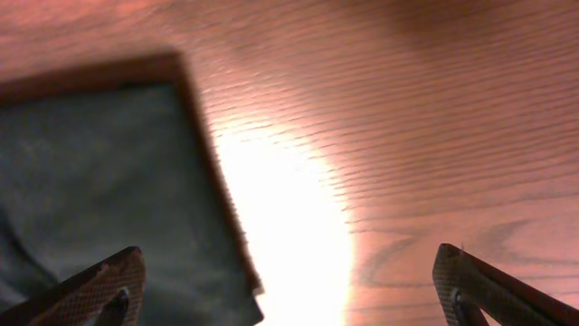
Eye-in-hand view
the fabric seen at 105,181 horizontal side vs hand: left
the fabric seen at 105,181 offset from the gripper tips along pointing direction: 99 mm
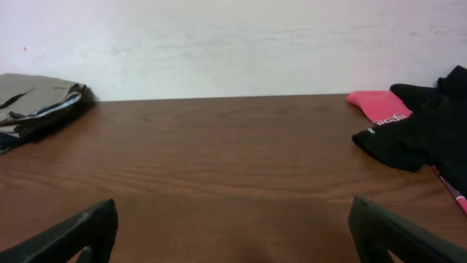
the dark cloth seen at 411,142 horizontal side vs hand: right
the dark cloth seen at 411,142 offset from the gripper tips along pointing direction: 242 mm
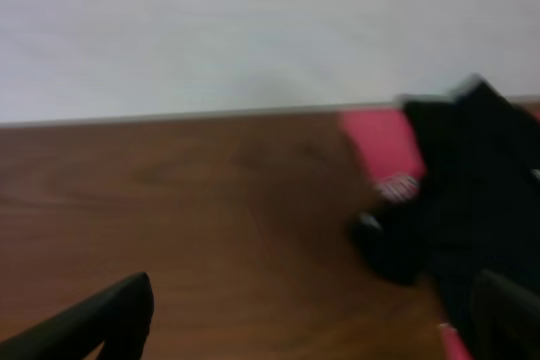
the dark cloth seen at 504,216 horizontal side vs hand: right
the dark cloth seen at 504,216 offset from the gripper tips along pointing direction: 299 mm
